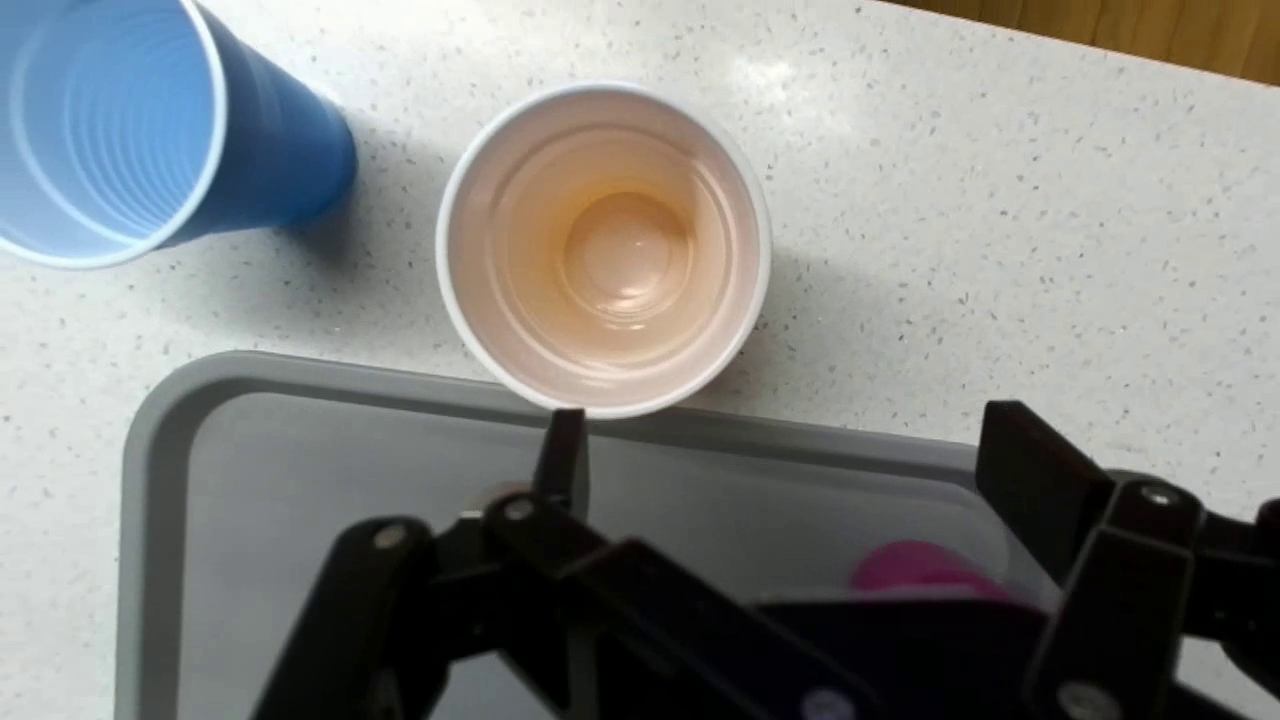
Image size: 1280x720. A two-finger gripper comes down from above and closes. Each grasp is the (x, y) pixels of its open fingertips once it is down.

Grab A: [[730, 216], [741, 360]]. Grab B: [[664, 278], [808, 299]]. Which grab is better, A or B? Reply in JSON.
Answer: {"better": "B", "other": "finger_hits_object"}

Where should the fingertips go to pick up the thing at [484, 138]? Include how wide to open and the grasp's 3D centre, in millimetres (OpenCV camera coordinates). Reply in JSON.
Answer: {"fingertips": [[652, 253], [829, 244]], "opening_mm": 55, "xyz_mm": [29, -32, 228]}

